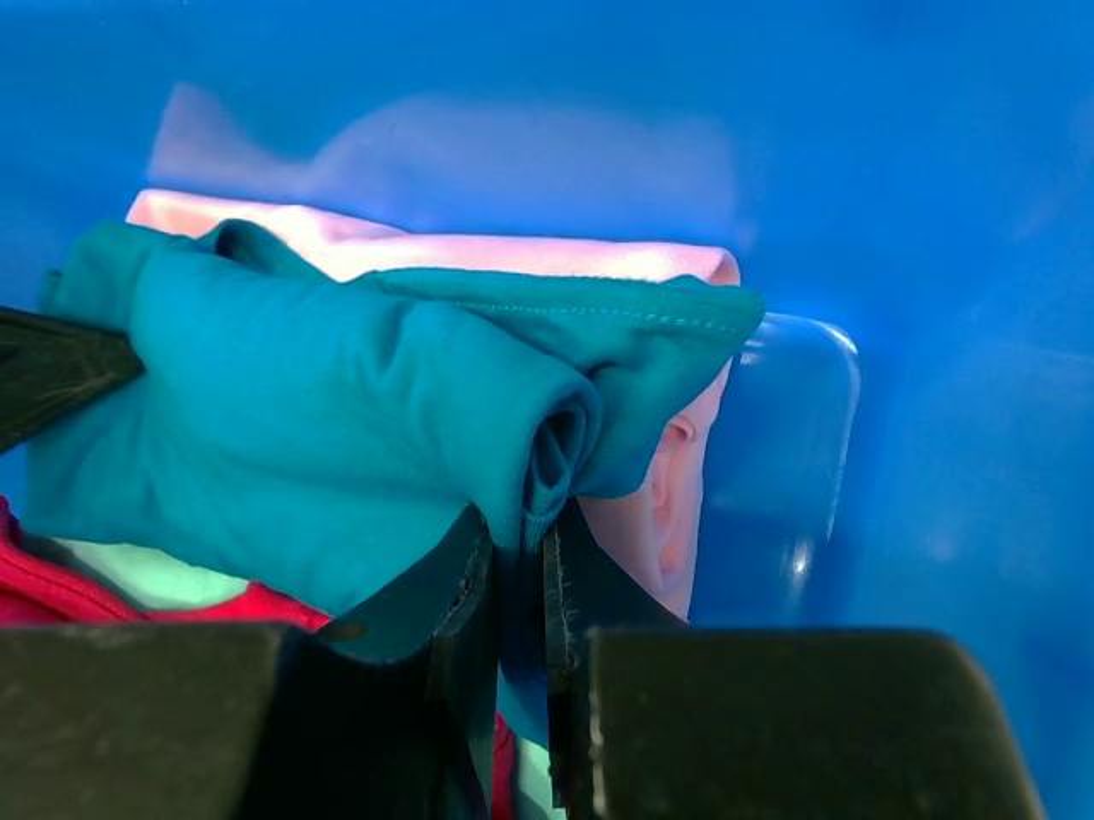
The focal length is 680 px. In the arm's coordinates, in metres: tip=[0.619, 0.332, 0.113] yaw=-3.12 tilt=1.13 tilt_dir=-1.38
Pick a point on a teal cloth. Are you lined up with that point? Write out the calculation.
Teal cloth: at (313, 422)
Going straight down, the gripper lands at: (526, 502)
Error right in the picture ≈ -0.049 m
Error up in the picture ≈ 0.019 m
Picture right, in the arm's axes = (cos(yaw), sin(yaw)) = (cos(-3.12), sin(-3.12)) = (-1.000, -0.022)
Picture up, in the arm's axes = (-sin(yaw), cos(yaw)) = (0.022, -1.000)
Move = error right × picture right + error up × picture up = -0.049 × (-1.000, -0.022) + 0.019 × (0.022, -1.000) = (0.049, -0.018) m
Goal = tip + move = (0.619, 0.332) + (0.049, -0.018) = (0.668, 0.314) m
Length of the move = √(0.049² + (-0.018)²) = 0.052 m
Lined up (within 0.02 m)? 0.052 ≥ 0.02, so no
